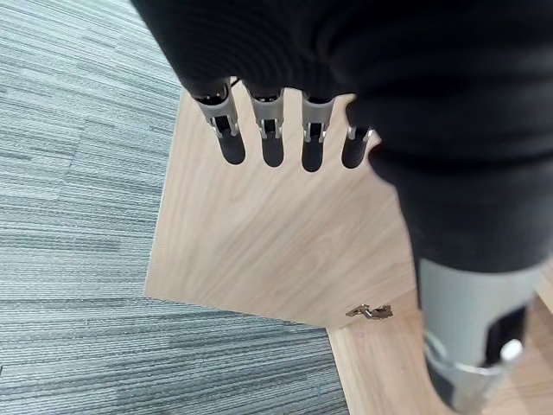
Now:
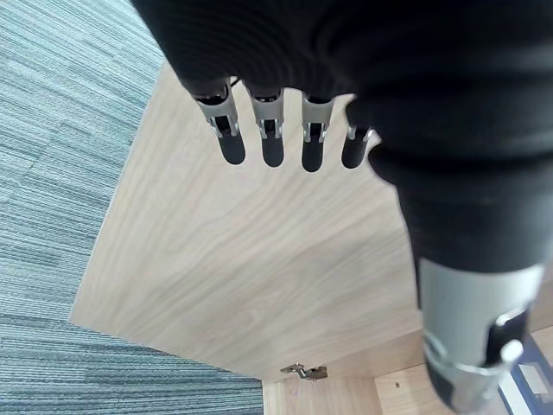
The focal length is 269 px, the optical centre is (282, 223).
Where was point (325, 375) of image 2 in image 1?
[390, 314]
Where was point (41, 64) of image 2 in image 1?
[50, 67]
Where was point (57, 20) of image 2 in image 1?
[53, 21]
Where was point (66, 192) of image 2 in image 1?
[108, 183]
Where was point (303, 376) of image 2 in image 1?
[370, 316]
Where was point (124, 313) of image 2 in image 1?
[194, 277]
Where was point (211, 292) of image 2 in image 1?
[275, 239]
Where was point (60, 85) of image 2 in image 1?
[73, 84]
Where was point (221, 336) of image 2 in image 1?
[287, 286]
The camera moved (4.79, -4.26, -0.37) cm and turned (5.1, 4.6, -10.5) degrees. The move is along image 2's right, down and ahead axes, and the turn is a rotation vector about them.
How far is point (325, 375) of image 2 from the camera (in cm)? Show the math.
In image 1: (390, 314)
Lens distortion: small
Corrected for the turn = (390, 314) rotated by (-5.1, -4.6, 10.5) degrees = (349, 355)
Shift in x = 349 - 325 = 24 px
Pixels from centre = 349 - 282 = 67 px
Depth = (focal length * move right - pixels from centre * move ahead) / shift = (269 * 4.79 - 67 * (-0.37)) / 24 = (1288.51 - (-24.79)) / 24 = 1313.3 / 24 = 54.7 cm
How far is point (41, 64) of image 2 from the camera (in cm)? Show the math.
In image 1: (50, 67)
Lens distortion: small
Corrected for the turn = (50, 67) rotated by (-5.1, -4.6, 10.5) degrees = (56, 47)
Shift in y = 47 - 64 = -17 px
Pixels from centre = 47 - 223 = -176 px
Depth = (focal length * move down - pixels from centre * move ahead) / shift = (269 * (-4.26) - (-176) * (-0.37)) / (-17) = (-1145.94 - 65.12) / (-17) = -1211.06 / (-17) = 71.2 cm
